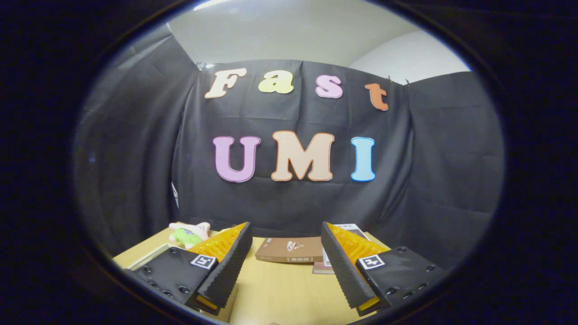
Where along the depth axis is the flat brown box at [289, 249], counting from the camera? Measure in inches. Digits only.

20

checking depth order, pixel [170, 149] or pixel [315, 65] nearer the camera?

pixel [170, 149]

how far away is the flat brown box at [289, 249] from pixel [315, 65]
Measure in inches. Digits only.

53

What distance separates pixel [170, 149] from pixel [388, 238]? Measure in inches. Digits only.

68

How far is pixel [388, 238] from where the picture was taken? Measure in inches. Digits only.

33

